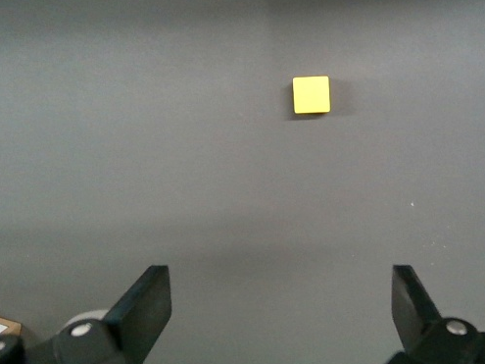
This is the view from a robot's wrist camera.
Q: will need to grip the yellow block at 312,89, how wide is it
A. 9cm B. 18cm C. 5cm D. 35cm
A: C. 5cm
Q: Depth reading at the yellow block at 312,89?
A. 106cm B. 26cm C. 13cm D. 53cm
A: D. 53cm
